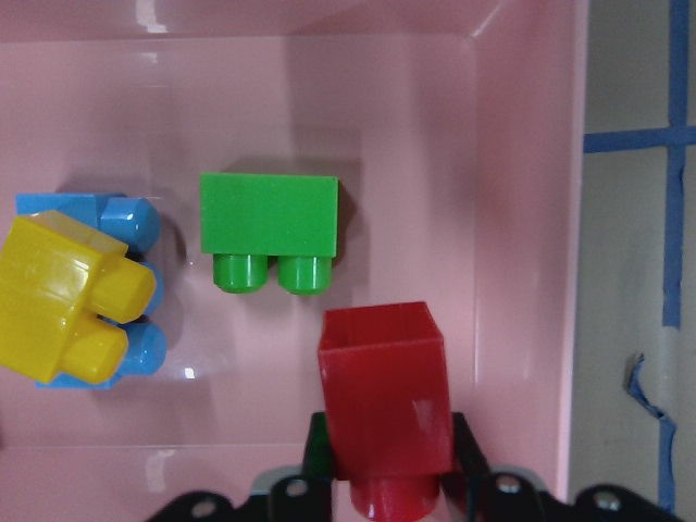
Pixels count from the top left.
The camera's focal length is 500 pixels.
How far does the camera sit from pixel (595, 250)? Round it. Answer in a sentence.
Its depth is about 28 cm.
Do you think pixel (30, 321) or pixel (308, 338) is closer to the camera? Tell me briefly.
Should be pixel (30, 321).
How far off is pixel (673, 407) from whoever took this picture? Round it. Answer in a sentence.
I'd say 29 cm.
Nearer to camera: pixel (226, 98), or pixel (7, 295)? Tell me briefly.
Going with pixel (7, 295).
What's the camera's distance to pixel (327, 146)? Round it. Tell me briefly.
26 cm, roughly.
